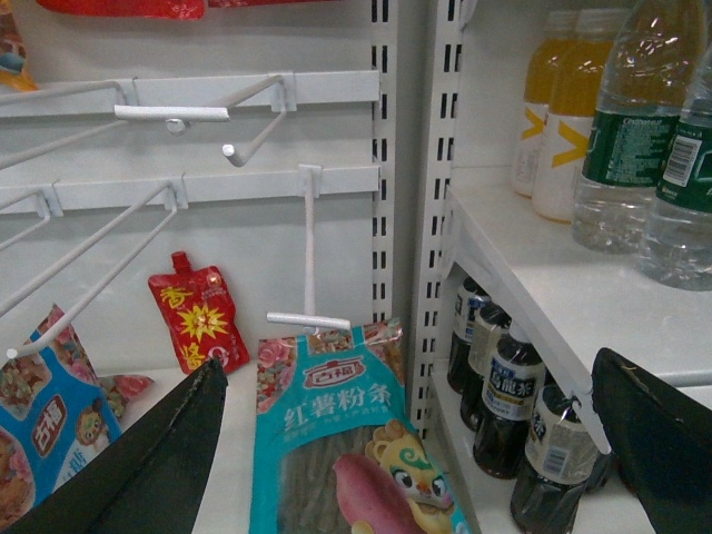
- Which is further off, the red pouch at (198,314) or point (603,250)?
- The red pouch at (198,314) is the more distant one.
